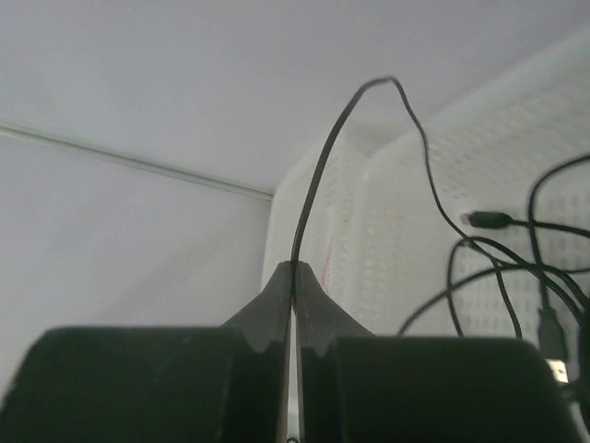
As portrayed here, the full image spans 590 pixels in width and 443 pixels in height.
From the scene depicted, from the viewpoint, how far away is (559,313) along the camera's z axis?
0.253 meters

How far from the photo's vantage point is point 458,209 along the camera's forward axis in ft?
1.178

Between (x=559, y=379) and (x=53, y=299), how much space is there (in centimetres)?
101.5

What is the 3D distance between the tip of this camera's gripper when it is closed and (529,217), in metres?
0.227

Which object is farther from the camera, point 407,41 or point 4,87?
point 4,87

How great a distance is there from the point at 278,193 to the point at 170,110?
0.229 meters

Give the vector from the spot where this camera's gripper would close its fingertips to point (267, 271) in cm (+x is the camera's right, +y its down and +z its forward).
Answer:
(-4.8, 6.2, 47.9)

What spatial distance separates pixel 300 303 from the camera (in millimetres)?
98

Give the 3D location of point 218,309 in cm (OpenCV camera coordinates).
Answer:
(-22.1, 23.8, 102.9)

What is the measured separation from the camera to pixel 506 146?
288mm

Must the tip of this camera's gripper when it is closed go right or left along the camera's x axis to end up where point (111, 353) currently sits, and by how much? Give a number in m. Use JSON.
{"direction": "left", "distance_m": 0.016}

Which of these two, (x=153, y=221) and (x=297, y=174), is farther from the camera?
(x=153, y=221)

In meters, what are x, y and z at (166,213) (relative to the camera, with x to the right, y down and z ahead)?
(-0.356, -0.035, 0.984)

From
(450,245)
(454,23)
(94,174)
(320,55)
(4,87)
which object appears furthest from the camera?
(94,174)

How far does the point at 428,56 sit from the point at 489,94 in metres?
0.077

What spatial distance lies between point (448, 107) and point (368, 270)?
0.533ft

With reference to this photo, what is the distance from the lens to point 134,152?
2.866ft

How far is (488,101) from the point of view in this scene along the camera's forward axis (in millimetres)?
257

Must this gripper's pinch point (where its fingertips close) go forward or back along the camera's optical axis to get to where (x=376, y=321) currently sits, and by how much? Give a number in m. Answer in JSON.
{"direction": "forward", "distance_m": 0.196}

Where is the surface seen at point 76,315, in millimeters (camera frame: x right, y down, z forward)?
(-558, 225, 903)

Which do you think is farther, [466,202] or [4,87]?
[4,87]

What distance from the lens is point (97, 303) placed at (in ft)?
3.022

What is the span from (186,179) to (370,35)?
795mm

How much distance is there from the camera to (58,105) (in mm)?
628

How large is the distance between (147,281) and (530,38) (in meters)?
0.952

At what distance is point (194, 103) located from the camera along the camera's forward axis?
0.522 meters

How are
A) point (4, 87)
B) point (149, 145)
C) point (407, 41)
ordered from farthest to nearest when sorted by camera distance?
point (149, 145) → point (4, 87) → point (407, 41)
